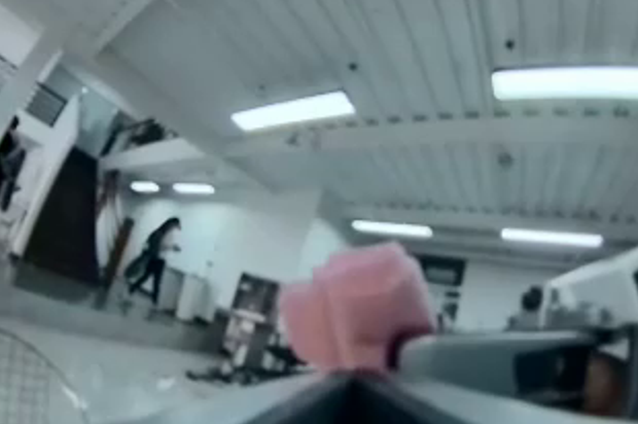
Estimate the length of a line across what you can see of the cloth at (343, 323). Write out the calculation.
True size ~ 8.1 cm
Endpoints: (296, 355), (422, 272)
Size in pixels = sqrt((422 - 296)**2 + (355 - 272)**2) = 151 px
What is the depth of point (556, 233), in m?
3.235
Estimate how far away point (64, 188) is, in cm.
414.5
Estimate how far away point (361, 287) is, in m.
0.145
